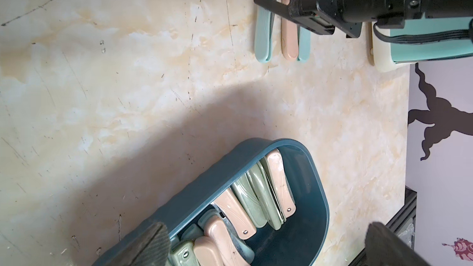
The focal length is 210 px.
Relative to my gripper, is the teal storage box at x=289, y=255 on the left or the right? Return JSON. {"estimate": "right"}
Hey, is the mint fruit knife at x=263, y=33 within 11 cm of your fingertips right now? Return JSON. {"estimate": false}
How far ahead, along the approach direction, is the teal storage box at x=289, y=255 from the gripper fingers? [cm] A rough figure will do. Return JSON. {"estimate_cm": 11}
